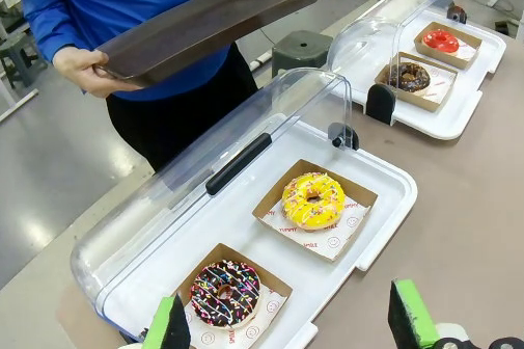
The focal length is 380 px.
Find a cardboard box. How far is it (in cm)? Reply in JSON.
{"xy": [362, 196], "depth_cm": 55.7}
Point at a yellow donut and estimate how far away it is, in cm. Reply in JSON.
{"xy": [313, 197], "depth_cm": 55.8}
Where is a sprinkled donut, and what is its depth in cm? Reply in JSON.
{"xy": [226, 288], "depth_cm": 46.4}
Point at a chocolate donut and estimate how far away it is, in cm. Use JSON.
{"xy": [409, 77], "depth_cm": 71.8}
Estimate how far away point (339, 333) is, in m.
0.453
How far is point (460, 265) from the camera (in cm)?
48.9
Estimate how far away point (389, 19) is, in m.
0.569
